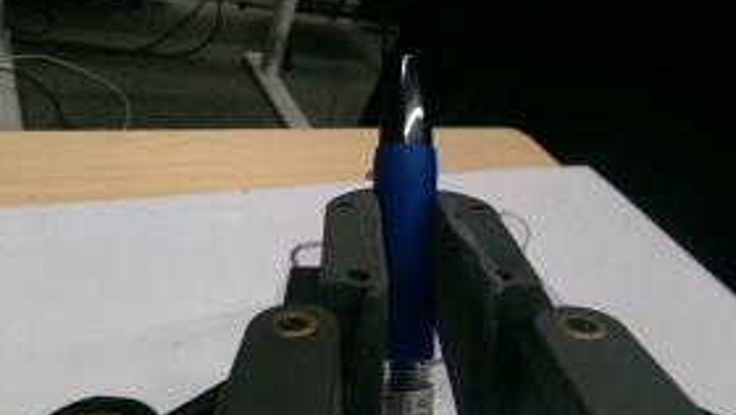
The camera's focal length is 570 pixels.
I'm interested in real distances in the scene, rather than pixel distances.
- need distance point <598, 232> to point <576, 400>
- Around 48.8 centimeters.
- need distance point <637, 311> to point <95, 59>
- Around 160.3 centimeters.
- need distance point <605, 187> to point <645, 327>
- Around 20.0 centimeters.
